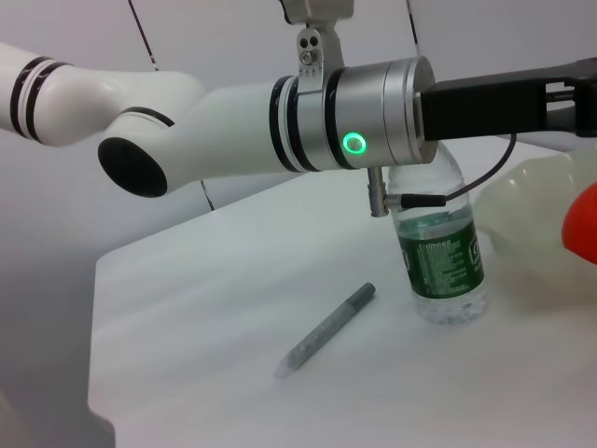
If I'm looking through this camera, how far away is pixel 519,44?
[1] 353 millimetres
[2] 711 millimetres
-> [2]
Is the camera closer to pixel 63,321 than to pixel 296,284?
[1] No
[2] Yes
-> [1]
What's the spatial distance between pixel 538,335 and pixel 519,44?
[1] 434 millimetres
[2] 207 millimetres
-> [1]
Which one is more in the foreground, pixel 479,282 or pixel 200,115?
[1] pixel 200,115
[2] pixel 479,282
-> [1]
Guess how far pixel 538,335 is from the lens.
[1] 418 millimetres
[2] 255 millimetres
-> [1]
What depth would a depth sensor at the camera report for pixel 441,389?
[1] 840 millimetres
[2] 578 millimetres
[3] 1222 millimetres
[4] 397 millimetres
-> [4]
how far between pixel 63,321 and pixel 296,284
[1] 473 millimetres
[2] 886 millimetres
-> [1]
